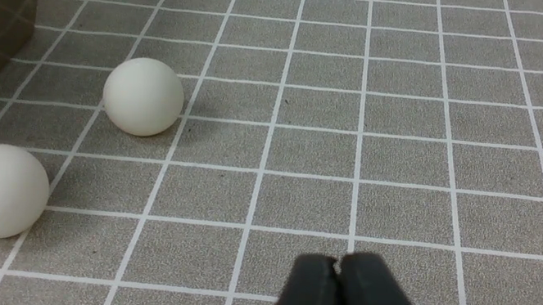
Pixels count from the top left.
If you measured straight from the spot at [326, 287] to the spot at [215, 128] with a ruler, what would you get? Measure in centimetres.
30.6 centimetres

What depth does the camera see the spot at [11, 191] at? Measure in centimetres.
31.9 centimetres

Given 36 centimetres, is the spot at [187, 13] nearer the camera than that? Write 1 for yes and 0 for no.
0

